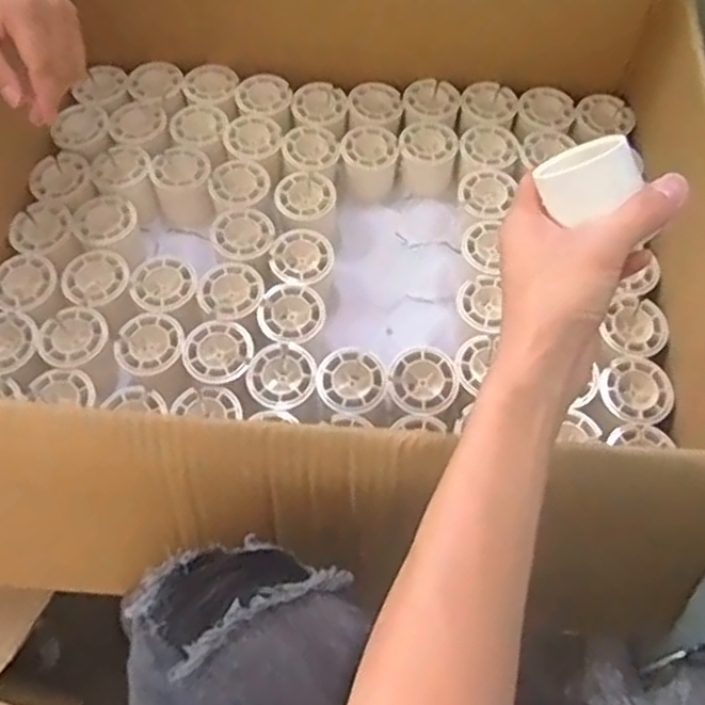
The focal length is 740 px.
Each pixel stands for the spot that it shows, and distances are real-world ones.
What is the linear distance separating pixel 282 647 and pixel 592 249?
0.230 metres

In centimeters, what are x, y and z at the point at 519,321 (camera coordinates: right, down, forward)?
(8.0, -1.6, 35.5)

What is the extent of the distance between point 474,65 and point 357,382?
36.6 centimetres

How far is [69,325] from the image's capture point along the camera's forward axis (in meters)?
0.603

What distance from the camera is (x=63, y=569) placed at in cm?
55.1

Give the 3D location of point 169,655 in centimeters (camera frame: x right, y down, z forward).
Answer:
(-8.1, 13.1, 33.9)

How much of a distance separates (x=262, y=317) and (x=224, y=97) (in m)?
0.248

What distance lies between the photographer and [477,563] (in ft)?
1.078

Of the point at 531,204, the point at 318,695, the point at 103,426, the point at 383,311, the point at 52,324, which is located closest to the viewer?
the point at 318,695

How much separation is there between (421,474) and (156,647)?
16.3 cm

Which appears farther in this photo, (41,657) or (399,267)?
(41,657)

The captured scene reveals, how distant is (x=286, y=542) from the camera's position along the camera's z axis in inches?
19.14

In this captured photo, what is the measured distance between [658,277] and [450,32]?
30.3cm

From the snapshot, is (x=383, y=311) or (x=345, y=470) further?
(x=383, y=311)

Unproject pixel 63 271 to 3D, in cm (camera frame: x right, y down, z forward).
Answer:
(-24.6, -7.1, 62.5)

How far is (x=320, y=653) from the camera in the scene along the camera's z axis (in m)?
0.345

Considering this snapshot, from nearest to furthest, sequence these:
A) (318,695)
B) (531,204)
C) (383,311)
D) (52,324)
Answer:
(318,695)
(531,204)
(52,324)
(383,311)

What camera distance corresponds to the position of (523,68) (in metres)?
0.723

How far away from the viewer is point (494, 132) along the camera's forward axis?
2.242 ft

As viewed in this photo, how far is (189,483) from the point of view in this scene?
18.00 inches

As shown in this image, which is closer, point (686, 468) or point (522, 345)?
point (522, 345)

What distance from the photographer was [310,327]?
617 millimetres

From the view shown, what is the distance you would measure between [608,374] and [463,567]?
0.304m
